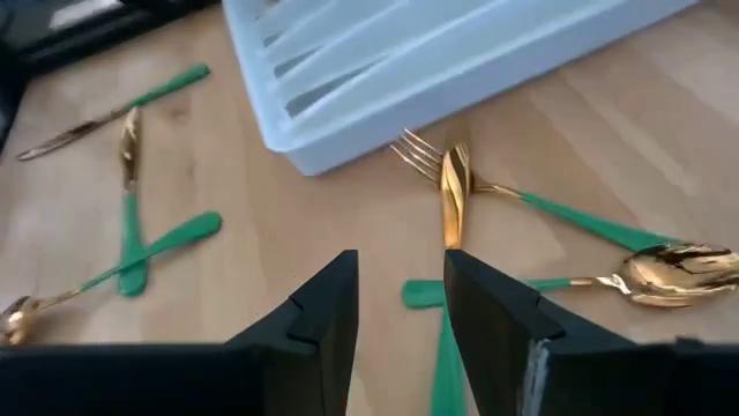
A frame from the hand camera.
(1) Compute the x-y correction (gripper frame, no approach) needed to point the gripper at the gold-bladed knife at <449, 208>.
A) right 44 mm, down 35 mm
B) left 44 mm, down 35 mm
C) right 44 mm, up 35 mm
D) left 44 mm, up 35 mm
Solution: A) right 44 mm, down 35 mm
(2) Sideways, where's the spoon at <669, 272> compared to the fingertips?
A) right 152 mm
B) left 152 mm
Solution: A) right 152 mm
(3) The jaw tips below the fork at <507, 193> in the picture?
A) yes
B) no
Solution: A) yes
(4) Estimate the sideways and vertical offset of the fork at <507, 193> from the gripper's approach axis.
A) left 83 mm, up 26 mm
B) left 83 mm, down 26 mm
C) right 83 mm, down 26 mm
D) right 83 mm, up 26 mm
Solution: C) right 83 mm, down 26 mm
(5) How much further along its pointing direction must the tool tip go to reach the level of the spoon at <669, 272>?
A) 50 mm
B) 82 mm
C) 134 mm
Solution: B) 82 mm
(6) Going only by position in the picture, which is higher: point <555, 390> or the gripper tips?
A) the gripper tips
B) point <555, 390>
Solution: A) the gripper tips
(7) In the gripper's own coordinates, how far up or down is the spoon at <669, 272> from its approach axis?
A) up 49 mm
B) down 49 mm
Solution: B) down 49 mm
